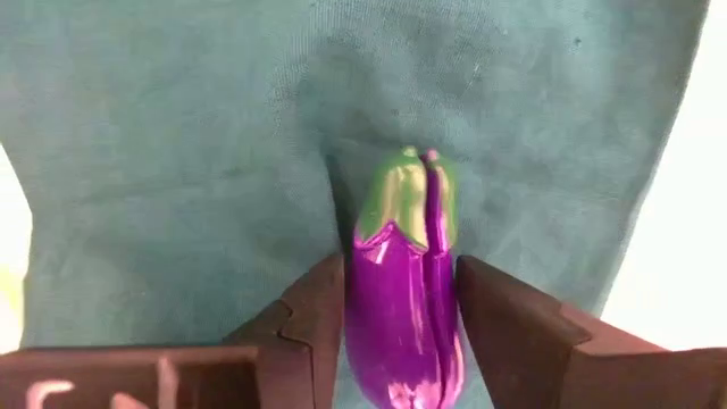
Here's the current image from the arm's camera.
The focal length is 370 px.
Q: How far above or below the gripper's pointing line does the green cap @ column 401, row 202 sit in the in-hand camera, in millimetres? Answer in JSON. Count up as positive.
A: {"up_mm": 23}
